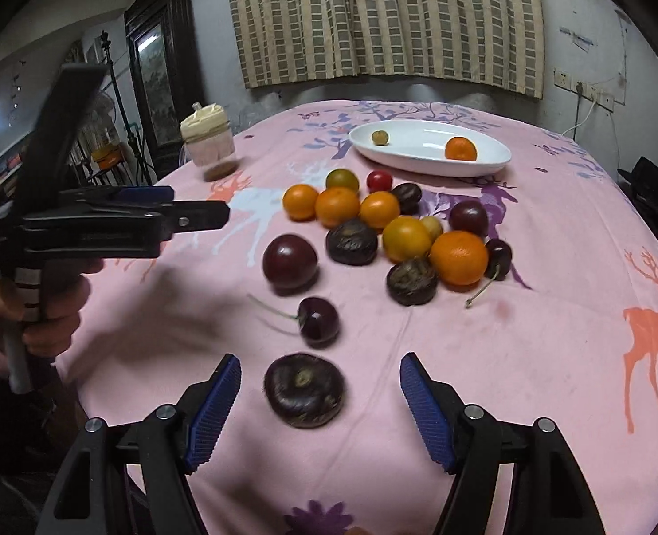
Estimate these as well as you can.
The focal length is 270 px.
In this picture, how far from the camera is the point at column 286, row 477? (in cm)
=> 9.9 centimeters
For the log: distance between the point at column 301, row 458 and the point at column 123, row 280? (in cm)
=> 27.4 centimeters
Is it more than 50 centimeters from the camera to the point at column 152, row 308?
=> no
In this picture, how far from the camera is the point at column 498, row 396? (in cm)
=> 12.0 centimeters
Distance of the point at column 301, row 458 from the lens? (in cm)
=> 10.7 centimeters
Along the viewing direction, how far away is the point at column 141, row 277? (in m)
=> 0.245 meters
